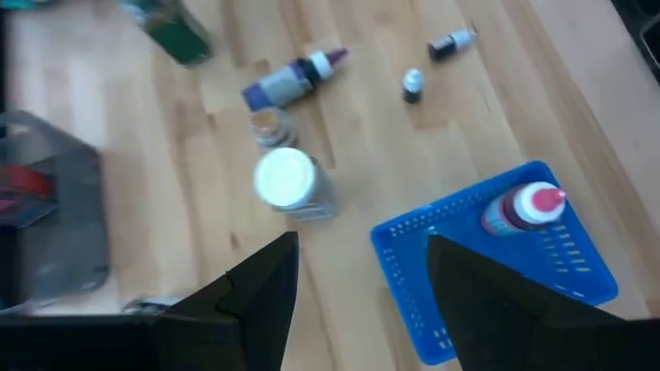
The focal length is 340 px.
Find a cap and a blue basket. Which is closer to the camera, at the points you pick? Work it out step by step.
Cap: at (285, 171), depth: about 24.7 cm
Blue basket: at (551, 254), depth: about 29.4 cm
Depths: 24.7 < 29.4
Answer: cap
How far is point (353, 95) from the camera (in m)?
0.37
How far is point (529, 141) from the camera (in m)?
0.33
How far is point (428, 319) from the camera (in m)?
0.30
